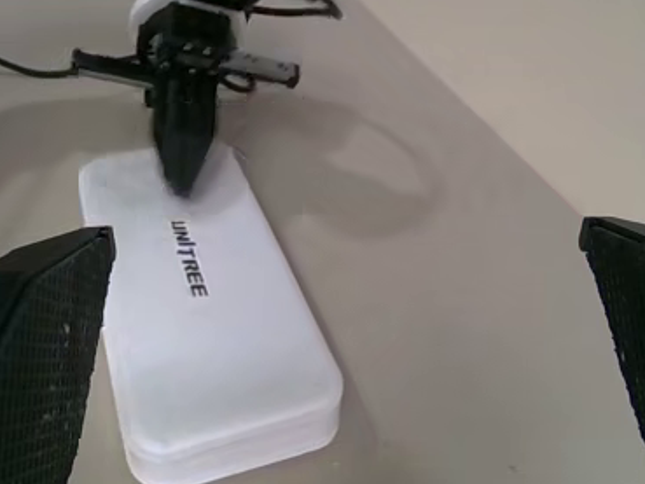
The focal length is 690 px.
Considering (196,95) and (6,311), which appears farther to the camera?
(196,95)

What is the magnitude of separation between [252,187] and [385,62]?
0.644 ft

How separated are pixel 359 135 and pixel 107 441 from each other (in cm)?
25.2

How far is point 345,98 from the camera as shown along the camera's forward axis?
1.583ft

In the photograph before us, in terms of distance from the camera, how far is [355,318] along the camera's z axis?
1.080 feet

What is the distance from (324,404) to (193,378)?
0.051 meters

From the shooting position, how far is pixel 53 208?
0.373 m

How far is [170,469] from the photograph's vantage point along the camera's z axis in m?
0.250

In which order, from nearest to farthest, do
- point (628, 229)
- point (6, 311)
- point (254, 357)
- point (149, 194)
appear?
point (6, 311) → point (628, 229) → point (254, 357) → point (149, 194)

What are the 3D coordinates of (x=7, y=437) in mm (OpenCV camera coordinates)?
(-30, 19, 66)

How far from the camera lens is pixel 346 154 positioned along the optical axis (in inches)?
16.81

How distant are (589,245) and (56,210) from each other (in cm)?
32.7

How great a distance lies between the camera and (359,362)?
31.1cm

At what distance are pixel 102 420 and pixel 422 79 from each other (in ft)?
1.129

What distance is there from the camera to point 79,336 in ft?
0.287

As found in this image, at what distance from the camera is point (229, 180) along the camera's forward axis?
1.192ft

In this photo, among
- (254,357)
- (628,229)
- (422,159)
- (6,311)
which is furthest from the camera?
(422,159)

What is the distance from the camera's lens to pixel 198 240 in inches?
12.98

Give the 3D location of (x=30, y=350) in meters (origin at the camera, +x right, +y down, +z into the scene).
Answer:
(-0.031, 0.011, 0.072)

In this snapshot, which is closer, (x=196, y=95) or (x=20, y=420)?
(x=20, y=420)

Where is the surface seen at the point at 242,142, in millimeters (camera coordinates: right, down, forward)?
(-50, -63, 429)

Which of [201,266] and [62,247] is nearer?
[62,247]

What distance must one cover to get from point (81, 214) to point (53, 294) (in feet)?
1.025
